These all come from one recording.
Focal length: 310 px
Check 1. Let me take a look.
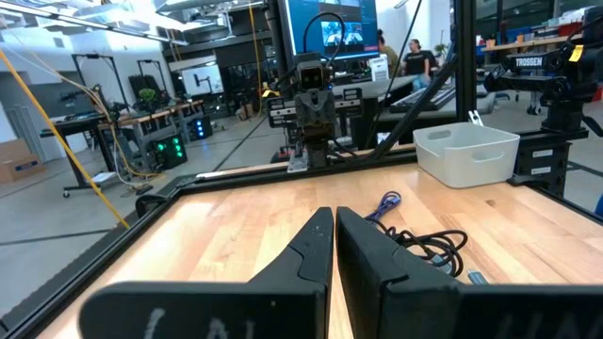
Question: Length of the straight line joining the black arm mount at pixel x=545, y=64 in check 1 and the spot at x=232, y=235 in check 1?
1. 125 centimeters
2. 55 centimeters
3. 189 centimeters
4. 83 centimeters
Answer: 4

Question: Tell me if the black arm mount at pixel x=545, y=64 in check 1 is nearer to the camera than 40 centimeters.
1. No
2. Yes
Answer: 1

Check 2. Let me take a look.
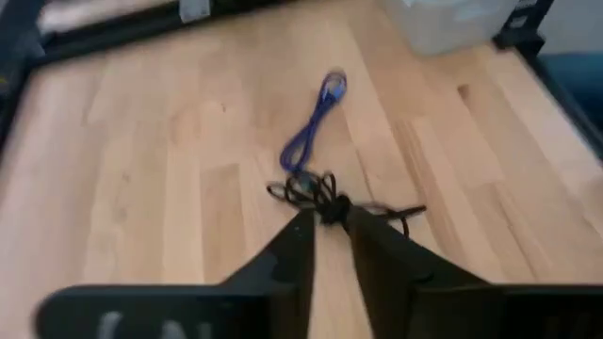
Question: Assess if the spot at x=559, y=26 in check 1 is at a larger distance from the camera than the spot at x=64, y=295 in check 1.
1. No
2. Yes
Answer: 2

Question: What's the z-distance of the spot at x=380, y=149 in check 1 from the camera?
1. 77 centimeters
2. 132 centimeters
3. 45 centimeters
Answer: 1

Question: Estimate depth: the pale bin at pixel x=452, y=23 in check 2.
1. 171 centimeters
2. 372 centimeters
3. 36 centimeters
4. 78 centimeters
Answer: 3

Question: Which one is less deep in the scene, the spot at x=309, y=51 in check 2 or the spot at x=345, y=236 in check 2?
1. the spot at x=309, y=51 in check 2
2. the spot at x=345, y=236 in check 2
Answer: 2

